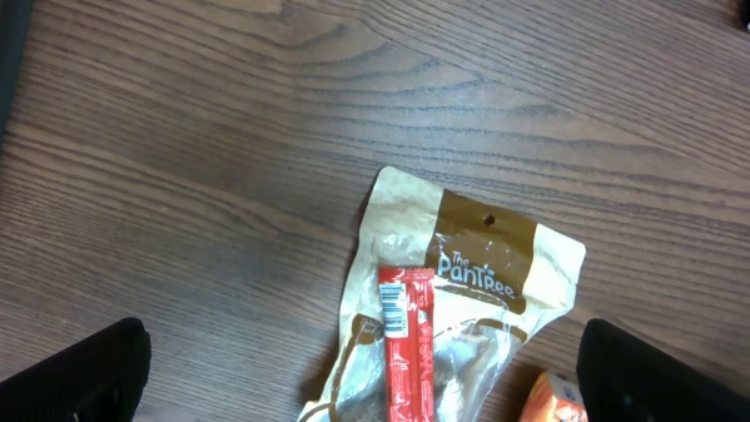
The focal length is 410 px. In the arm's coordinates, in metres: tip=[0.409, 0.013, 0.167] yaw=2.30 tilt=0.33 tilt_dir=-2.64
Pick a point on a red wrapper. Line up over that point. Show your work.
Red wrapper: at (405, 282)
Spot straight below the gripper: (336, 212)
Offset right in the picture ≈ 0.040 m
Offset up in the picture ≈ -0.037 m
Picture right, in the arm's axes = (cos(yaw), sin(yaw)) = (cos(2.30), sin(2.30)) = (-0.666, 0.746)
Picture up, in the arm's axes = (-sin(yaw), cos(yaw)) = (-0.746, -0.666)
Move = offset right × picture right + offset up × picture up = 0.040 × (-0.666, 0.746) + (-0.037) × (-0.746, -0.666) = (0.001, 0.054) m
New position = tip + move = (0.409, 0.013) + (0.001, 0.054) = (0.410, 0.067) m
Length of the move = √(0.001² + 0.054²) = 0.054 m
Lined up to begin with (within 0.02 m)? 0.054 ≥ 0.02, so no
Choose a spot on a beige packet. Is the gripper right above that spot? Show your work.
Beige packet: at (505, 261)
Spot straight below the gripper: (336, 212)
Offset right in the picture ≈ 0.106 m
Offset up in the picture ≈ -0.028 m
Picture right, in the arm's axes = (cos(yaw), sin(yaw)) = (cos(2.30), sin(2.30)) = (-0.666, 0.746)
Picture up, in the arm's axes = (-sin(yaw), cos(yaw)) = (-0.746, -0.666)
Move = offset right × picture right + offset up × picture up = 0.106 × (-0.666, 0.746) + (-0.028) × (-0.746, -0.666) = (-0.050, 0.098) m
New position = tip + move = (0.409, 0.013) + (-0.050, 0.098) = (0.359, 0.111) m
Length of the move = √((-0.050)² + 0.098²) = 0.110 m
Lined up (within 0.02 m)? 0.110 ≥ 0.02, so no
